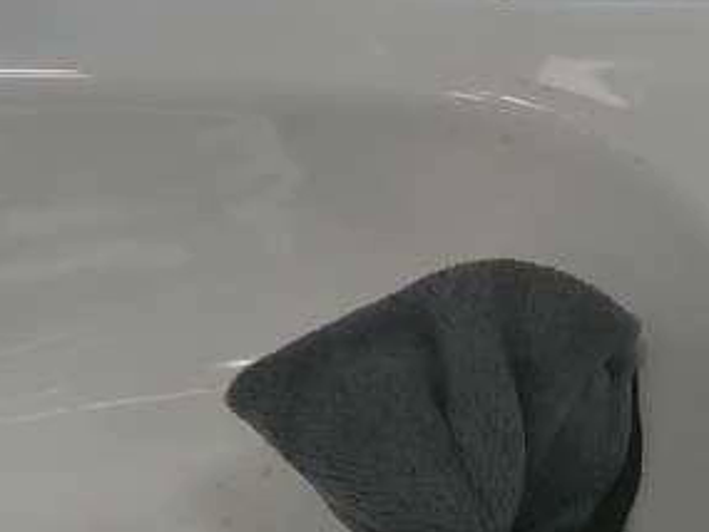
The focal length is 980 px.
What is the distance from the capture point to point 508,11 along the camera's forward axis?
277mm

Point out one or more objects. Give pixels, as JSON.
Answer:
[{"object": "dark grey towel", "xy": [446, 411]}]

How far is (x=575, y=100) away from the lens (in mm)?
252

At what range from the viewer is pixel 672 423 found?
19.6cm

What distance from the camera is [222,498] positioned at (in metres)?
0.282

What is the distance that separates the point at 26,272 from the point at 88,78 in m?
0.058

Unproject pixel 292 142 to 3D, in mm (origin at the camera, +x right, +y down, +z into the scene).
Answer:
(-17, -33, 269)

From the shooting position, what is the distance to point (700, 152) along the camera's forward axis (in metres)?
0.239

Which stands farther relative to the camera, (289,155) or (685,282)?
(289,155)

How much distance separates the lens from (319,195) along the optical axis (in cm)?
27.5

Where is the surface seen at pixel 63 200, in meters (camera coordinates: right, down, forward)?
(-0.079, -0.018, 0.273)

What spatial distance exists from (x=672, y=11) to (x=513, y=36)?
0.162ft

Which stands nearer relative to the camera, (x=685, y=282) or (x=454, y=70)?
(x=685, y=282)

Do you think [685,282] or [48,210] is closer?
[685,282]

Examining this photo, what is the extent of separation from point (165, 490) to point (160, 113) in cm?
10.8

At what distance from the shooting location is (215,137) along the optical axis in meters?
0.269

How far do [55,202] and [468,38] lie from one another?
122 mm

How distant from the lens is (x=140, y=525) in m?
0.279
